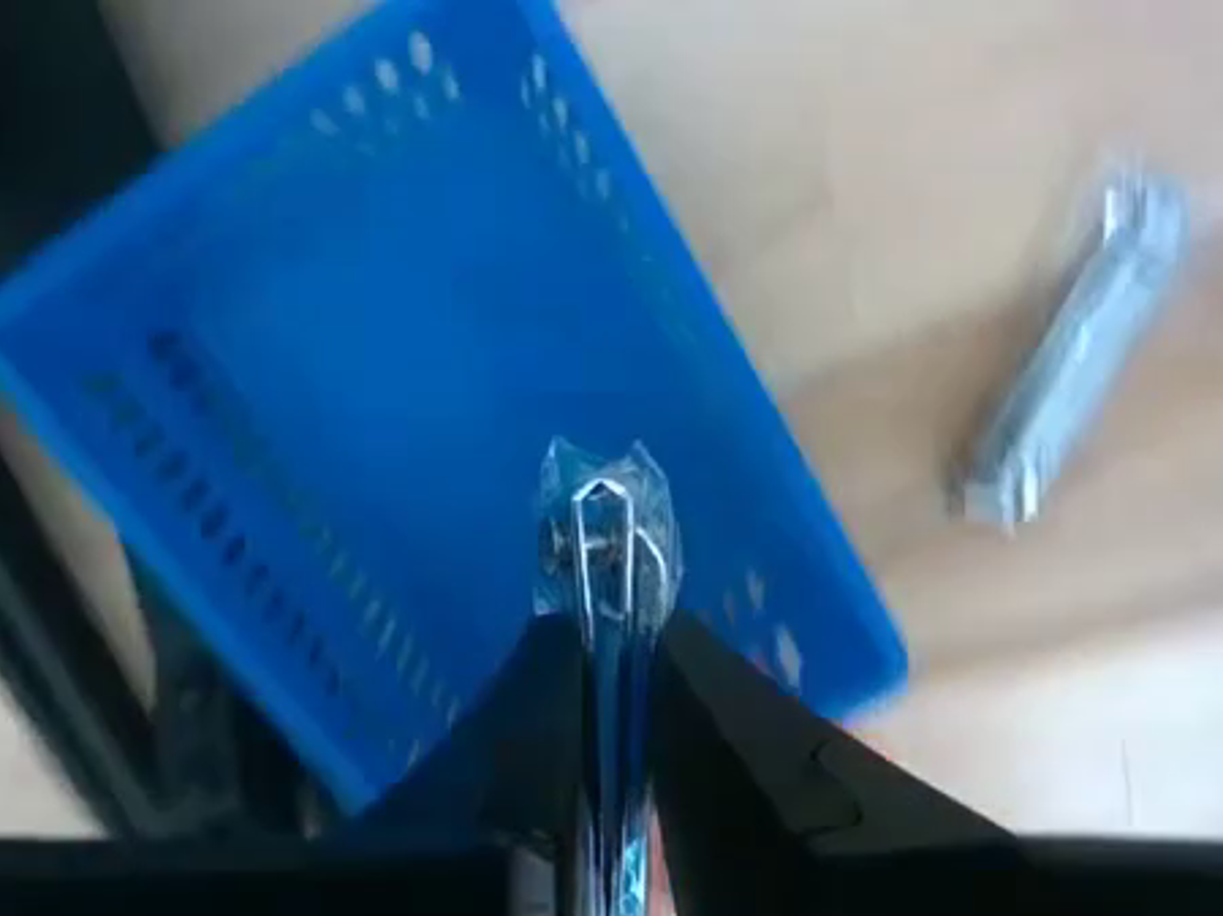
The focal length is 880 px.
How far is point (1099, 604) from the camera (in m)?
0.240
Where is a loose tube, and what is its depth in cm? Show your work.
Location: (1069, 343)
Opposite edges: (987, 521), (1166, 176)
Apparent size = sqrt((1166 - 987)**2 + (521 - 176)**2) = 389 px
Physical size ~ 8.8 cm
Distance = focal length * physical size / apparent size = 880 * 8.8 / 389 = 19.9 cm
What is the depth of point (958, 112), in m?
0.191
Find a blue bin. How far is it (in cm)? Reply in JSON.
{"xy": [349, 409], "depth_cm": 21.1}
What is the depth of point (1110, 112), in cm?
19.1
